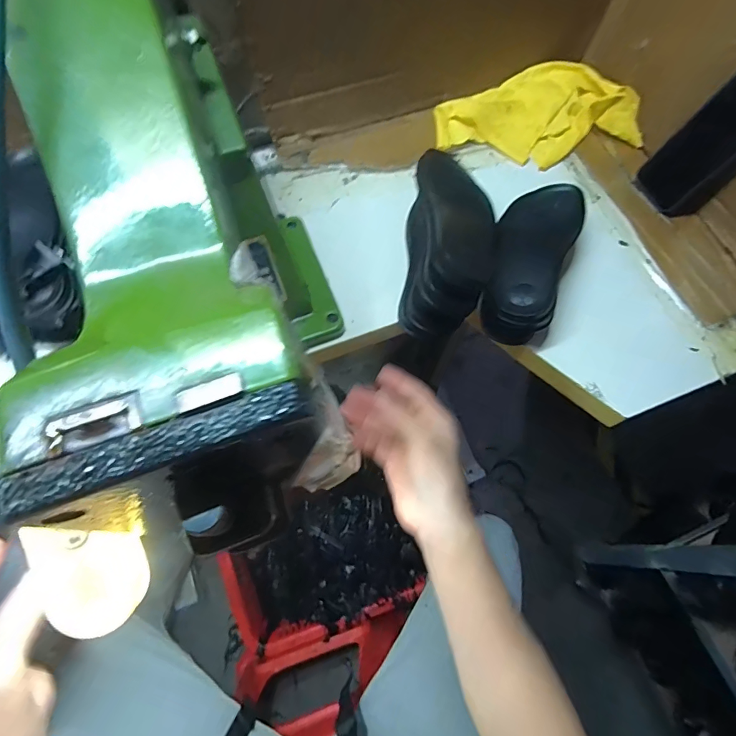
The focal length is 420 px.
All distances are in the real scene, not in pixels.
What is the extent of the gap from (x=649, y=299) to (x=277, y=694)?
1.127 meters

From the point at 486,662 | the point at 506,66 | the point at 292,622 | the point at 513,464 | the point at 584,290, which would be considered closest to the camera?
the point at 486,662

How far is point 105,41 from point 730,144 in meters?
0.665

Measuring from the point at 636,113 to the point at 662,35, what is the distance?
9.3 centimetres

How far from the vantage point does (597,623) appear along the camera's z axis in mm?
1063

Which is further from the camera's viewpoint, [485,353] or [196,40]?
[485,353]

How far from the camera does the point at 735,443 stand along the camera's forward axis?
1266 millimetres

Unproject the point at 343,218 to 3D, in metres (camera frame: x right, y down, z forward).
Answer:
(-0.033, -0.205, 0.581)

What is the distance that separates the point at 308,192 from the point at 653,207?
0.490 m

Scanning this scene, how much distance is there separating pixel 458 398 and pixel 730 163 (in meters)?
0.857

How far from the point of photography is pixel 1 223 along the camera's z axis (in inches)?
5.72

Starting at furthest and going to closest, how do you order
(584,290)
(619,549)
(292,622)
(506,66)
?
(292,622) → (619,549) → (506,66) → (584,290)

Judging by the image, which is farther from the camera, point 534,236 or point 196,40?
point 534,236

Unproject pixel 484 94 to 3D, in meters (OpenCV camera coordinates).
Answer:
(0.185, -0.435, 0.672)

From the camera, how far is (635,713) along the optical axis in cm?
95.8

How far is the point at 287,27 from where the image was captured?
0.522m

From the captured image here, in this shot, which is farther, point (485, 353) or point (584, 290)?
point (485, 353)

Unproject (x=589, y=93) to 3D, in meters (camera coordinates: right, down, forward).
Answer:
(0.340, -0.422, 0.650)

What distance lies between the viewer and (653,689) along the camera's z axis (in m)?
0.915

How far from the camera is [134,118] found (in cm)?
16.0

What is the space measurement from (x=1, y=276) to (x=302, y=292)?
339mm

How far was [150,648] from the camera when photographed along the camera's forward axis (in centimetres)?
54.8

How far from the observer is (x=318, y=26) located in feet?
1.751
